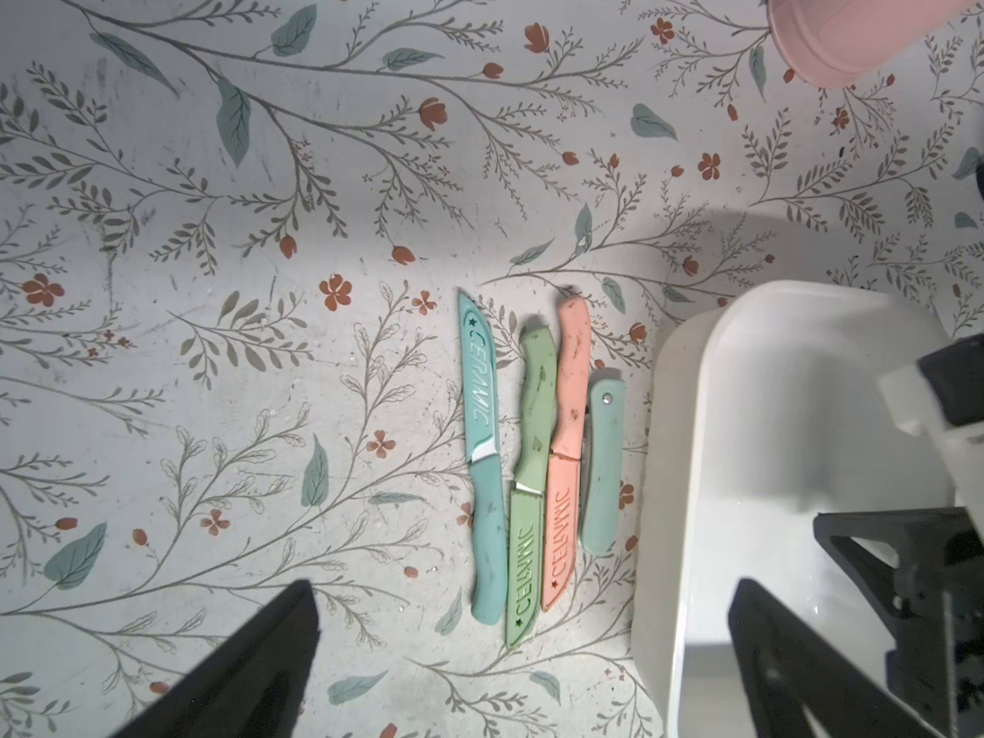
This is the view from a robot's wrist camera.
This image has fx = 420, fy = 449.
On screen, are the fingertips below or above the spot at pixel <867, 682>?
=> above
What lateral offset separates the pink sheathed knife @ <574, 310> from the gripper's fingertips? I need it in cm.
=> right 3.0 centimeters
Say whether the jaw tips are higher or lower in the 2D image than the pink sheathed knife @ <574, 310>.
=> lower
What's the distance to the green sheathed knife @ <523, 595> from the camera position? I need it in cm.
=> 24.4 centimeters
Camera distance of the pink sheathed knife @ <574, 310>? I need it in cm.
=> 23.7 centimeters
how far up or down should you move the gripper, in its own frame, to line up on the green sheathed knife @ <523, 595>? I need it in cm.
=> down 13.5 centimeters
